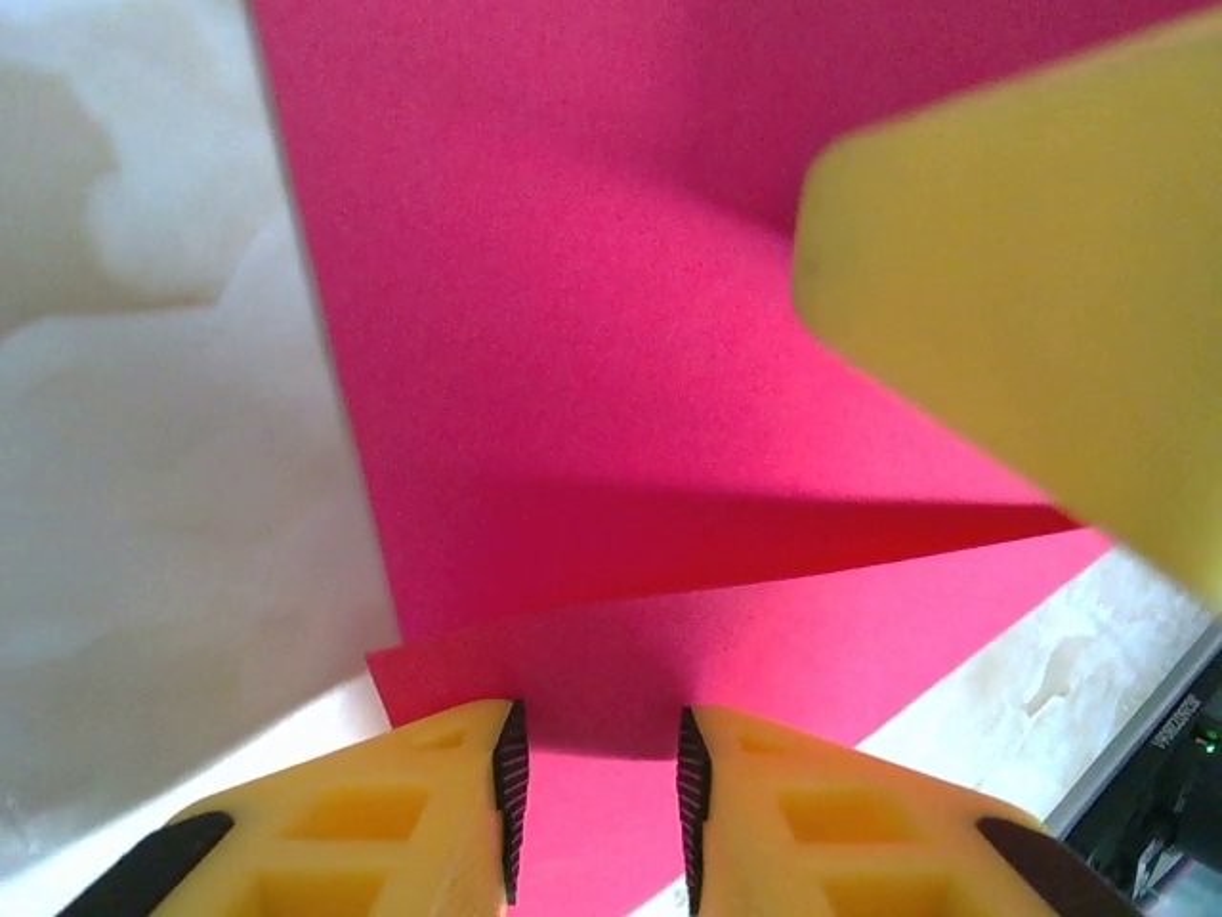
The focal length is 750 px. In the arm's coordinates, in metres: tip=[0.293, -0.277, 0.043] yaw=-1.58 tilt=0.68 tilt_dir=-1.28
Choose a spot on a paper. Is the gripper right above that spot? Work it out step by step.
Paper: pixel (575, 344)
Spot straight below the gripper: (528, 678)
Gap right in the picture ≈ 0.009 m
Gap up in the picture ≈ 0.046 m
Picture right, in the arm's axes = (cos(yaw), sin(yaw)) = (cos(-1.58), sin(-1.58)) = (-0.009, -1.000)
Picture up, in the arm's axes = (-sin(yaw), cos(yaw)) = (1.000, -0.009)
Move = gap right × picture right + gap up × picture up = 0.009 × (-0.009, -1.000) + 0.046 × (1.000, -0.009) = (0.046, -0.009) m
Target = tip + move = (0.293, -0.277) + (0.046, -0.009) = (0.339, -0.286) m
Length of the move = √(0.046² + (-0.009)²) = 0.047 m
Lined up (within 0.02 m)? 0.047 ≥ 0.02, so no
